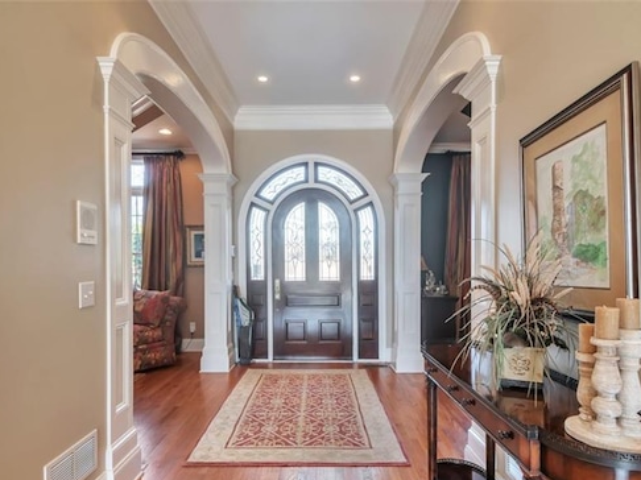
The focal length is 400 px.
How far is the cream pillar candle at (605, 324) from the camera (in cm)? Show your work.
Edges: (606, 305), (606, 339)
Real span ≈ 8.1 cm
Apparent span = 339 - 305 = 34 px
Distance = focal length × real span / apparent span = 400 × 8.1 / 34 = 95.3 cm
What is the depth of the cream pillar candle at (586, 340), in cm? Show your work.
Edges: (587, 322), (587, 353)
Real span ≈ 7.9 cm
Apparent span = 353 - 322 = 31 px
Distance = focal length × real span / apparent span = 400 × 7.9 / 31 = 101.9 cm
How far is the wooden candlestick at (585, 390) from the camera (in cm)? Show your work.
Edges: (586, 353), (586, 420)
Real span ≈ 16.9 cm
Apparent span = 420 - 353 = 67 px
Distance = focal length × real span / apparent span = 400 × 16.9 / 67 = 100.9 cm
